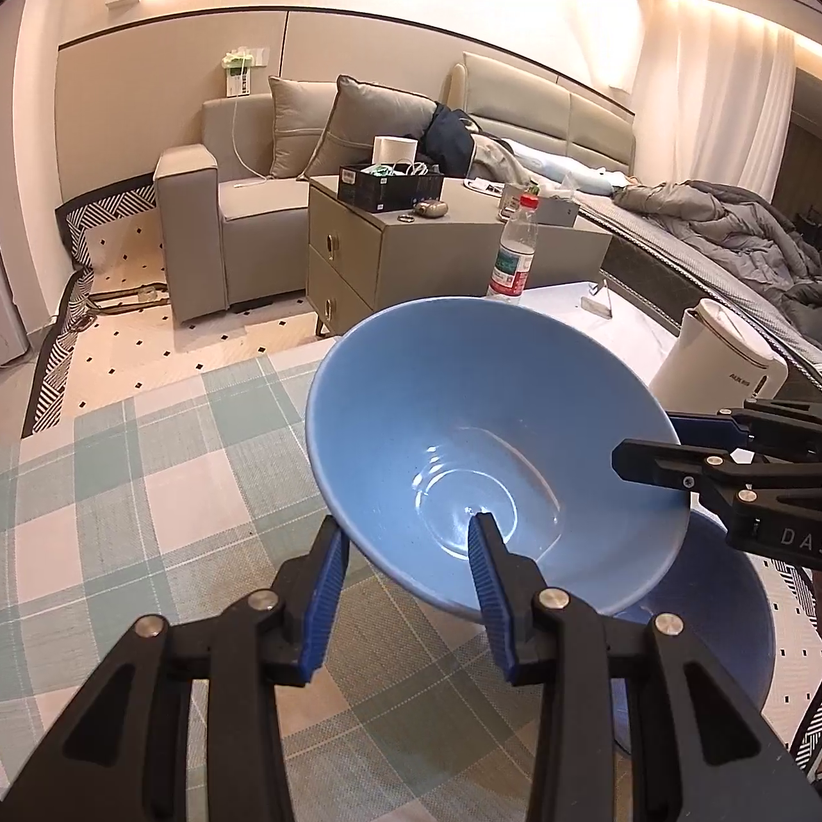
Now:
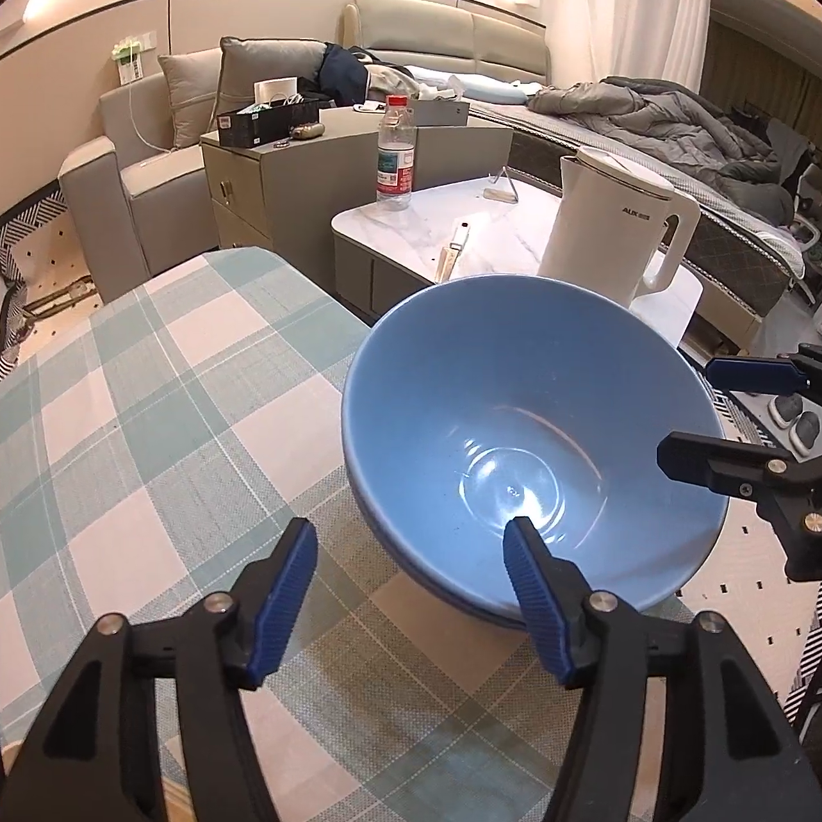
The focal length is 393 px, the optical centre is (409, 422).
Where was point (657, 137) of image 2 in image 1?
[732, 249]
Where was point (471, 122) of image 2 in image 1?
[577, 223]
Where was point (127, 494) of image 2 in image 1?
hidden
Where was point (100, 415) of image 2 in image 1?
[227, 510]
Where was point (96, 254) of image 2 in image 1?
[178, 268]
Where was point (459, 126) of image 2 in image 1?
[567, 227]
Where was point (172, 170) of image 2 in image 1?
[270, 201]
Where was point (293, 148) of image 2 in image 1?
[417, 225]
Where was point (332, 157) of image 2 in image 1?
[452, 241]
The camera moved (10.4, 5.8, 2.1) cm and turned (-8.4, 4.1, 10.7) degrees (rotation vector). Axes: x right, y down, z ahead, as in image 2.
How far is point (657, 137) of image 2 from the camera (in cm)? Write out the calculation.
Match in image 1: (732, 249)
Lens distortion: too large to triangulate
Depth ~ 122.6 cm
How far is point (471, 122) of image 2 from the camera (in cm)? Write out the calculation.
Match in image 1: (577, 223)
Lens distortion: too large to triangulate
Depth ~ 79.7 cm
